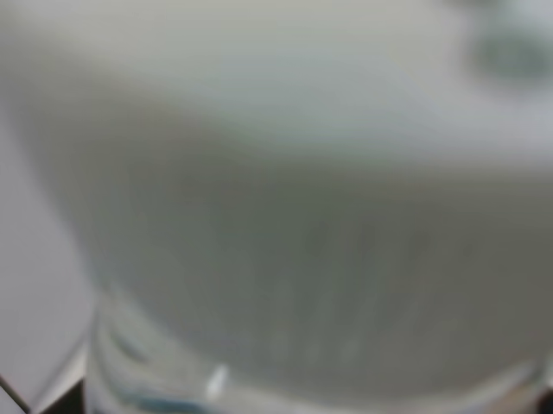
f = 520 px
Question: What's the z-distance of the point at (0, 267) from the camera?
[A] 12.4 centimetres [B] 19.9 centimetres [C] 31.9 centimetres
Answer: C

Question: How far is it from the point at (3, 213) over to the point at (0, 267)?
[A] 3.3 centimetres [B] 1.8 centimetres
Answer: A

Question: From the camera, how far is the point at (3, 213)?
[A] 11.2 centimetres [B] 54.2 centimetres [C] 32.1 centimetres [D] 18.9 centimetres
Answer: C

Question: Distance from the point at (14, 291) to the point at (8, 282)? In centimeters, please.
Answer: 0.7 centimetres

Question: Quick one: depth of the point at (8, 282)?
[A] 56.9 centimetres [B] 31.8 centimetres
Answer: B

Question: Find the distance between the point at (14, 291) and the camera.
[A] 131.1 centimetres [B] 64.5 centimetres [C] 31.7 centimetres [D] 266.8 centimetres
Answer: C

